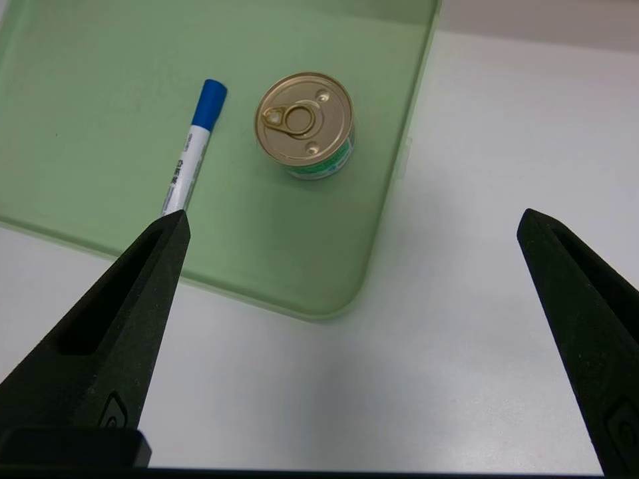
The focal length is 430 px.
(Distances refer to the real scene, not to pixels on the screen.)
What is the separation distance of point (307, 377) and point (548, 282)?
216 millimetres

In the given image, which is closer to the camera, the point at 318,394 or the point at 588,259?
the point at 588,259

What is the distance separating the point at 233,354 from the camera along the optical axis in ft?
0.99

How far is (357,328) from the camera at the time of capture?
28.9 centimetres

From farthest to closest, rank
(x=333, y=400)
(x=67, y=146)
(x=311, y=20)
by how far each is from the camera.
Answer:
(x=67, y=146), (x=311, y=20), (x=333, y=400)

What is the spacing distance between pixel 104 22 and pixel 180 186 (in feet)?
0.61

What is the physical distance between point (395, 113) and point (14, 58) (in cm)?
35.2

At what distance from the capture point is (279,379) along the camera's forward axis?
0.962 ft

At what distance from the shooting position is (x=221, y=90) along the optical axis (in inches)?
13.00

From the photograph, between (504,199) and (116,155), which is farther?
(116,155)

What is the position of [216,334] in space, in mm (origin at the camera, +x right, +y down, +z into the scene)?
(-74, 68, 307)

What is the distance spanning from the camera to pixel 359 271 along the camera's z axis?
295 millimetres

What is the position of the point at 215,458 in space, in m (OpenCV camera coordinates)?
(-0.071, 0.149, 0.292)

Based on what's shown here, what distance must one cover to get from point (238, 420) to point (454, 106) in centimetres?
26.5

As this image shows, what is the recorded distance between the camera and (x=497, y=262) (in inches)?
11.00

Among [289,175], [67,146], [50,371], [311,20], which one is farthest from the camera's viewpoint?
[67,146]

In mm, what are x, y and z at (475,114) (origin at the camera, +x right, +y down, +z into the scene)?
(108, -87, 300)

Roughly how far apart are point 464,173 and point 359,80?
0.10 meters

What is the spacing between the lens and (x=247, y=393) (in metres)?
0.29

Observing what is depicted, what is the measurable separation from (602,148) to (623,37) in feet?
0.26

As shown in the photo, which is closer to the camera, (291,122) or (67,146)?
(291,122)

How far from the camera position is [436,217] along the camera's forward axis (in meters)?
0.29

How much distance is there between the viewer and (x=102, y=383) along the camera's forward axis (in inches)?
2.77
